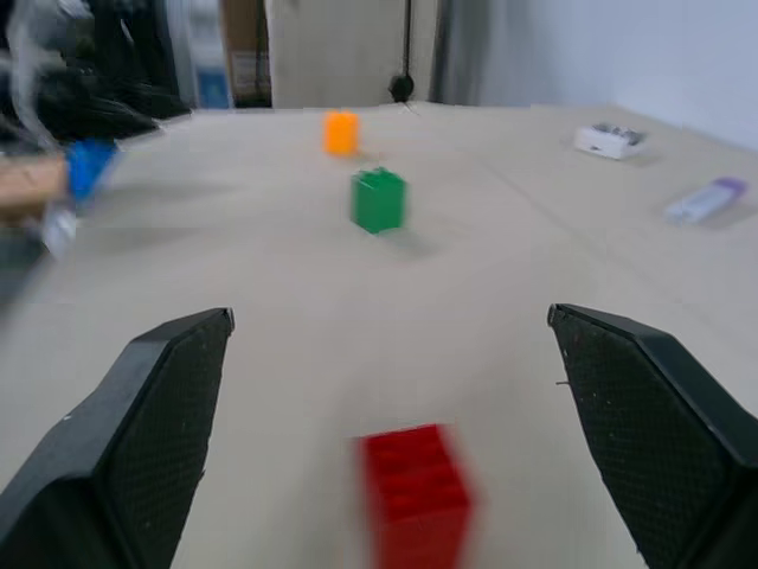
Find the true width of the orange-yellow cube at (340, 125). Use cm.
Probably around 3.8cm.
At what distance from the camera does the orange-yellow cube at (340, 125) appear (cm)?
It's 53.3cm away.
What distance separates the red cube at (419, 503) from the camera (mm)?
Somewhere near 138mm.
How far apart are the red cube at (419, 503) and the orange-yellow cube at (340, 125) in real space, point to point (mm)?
About 466mm.
